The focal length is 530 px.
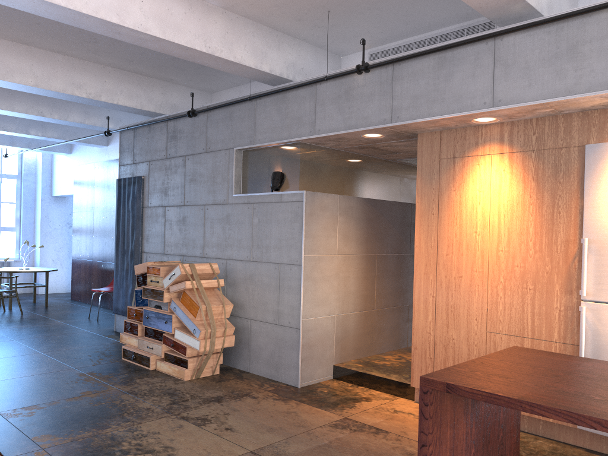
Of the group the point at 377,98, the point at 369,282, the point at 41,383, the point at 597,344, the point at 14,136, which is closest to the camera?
the point at 597,344

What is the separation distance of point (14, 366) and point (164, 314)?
192 cm

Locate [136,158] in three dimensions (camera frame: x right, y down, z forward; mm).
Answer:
(-2993, -1270, 8275)

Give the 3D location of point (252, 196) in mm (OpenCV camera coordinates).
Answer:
(-893, -512, 6312)

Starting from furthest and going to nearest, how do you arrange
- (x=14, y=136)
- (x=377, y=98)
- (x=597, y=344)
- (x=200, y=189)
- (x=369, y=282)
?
(x=14, y=136), (x=200, y=189), (x=369, y=282), (x=377, y=98), (x=597, y=344)

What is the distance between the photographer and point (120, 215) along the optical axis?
28.0ft

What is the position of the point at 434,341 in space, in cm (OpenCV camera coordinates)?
(106, 99, 514)

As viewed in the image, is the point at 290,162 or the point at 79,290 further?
the point at 79,290

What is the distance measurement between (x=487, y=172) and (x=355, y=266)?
7.05ft

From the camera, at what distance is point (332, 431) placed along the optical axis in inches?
176

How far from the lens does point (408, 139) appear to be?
565cm

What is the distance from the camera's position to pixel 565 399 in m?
2.32

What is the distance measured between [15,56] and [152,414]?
4.85 metres

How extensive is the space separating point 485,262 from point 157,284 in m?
3.81

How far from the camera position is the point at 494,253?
4.74 meters

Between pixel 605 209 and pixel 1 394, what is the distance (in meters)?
5.78

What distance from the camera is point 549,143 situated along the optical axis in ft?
14.5

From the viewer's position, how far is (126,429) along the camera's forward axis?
14.4ft

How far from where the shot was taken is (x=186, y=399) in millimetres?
5216

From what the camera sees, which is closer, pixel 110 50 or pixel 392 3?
pixel 392 3

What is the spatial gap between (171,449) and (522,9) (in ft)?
14.3

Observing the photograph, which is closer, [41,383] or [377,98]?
[377,98]

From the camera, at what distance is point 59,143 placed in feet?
33.3
